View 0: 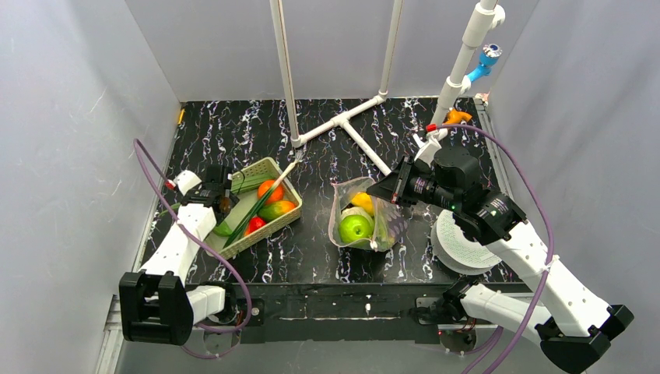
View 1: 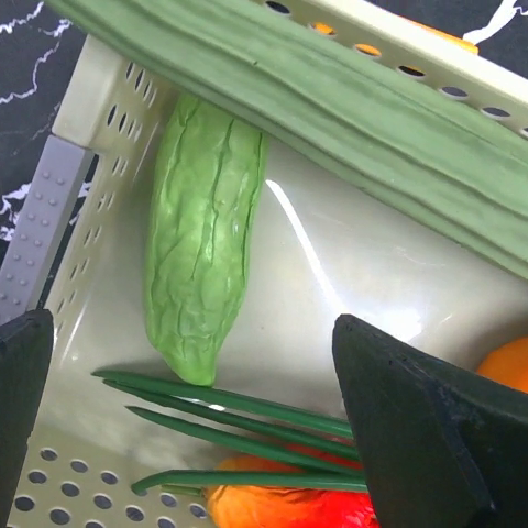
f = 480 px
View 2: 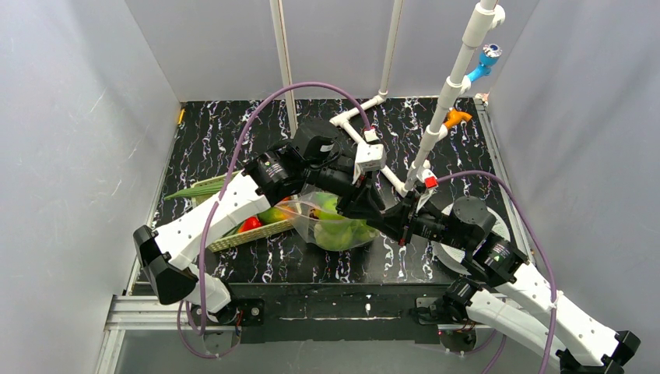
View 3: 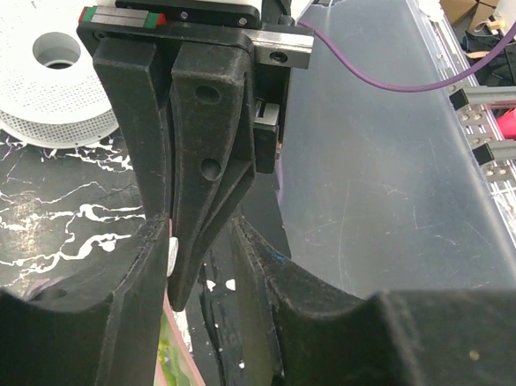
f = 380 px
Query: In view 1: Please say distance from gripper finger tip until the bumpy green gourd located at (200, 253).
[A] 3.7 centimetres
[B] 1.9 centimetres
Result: A
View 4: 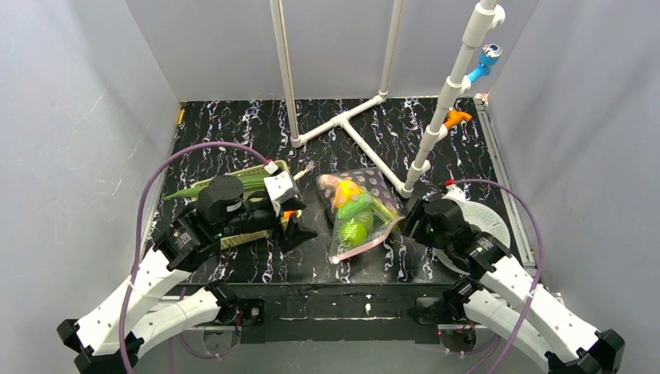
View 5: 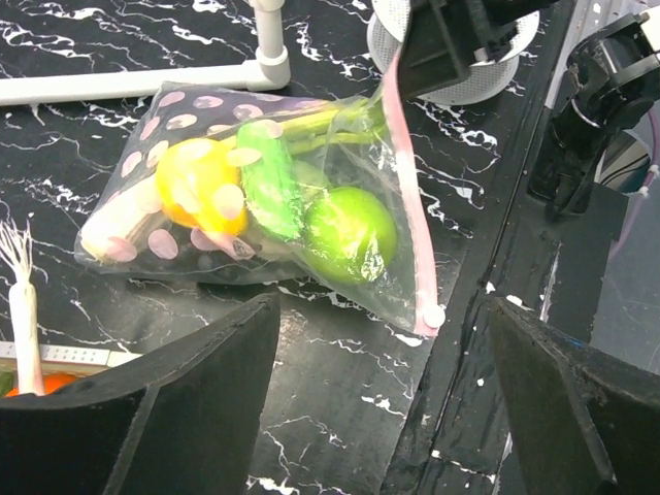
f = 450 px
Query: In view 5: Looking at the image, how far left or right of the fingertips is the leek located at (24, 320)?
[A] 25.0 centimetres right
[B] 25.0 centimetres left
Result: B
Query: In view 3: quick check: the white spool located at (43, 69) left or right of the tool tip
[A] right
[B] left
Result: B
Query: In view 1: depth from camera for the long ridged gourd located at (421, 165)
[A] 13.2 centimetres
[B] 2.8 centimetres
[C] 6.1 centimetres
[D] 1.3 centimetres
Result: A
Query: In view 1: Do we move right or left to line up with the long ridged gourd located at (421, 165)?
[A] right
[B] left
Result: A
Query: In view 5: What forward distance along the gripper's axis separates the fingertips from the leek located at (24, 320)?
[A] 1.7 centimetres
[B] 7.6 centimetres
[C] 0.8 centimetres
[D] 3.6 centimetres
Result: B
